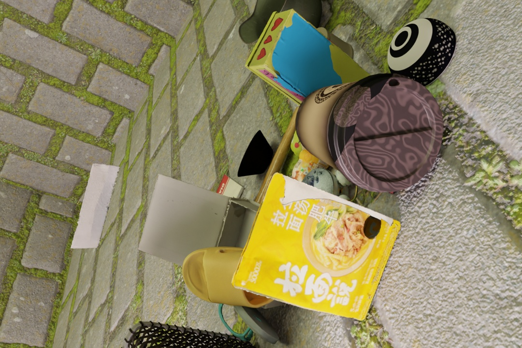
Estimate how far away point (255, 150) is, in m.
1.036
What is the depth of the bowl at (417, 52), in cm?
74.3
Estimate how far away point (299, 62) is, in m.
0.795
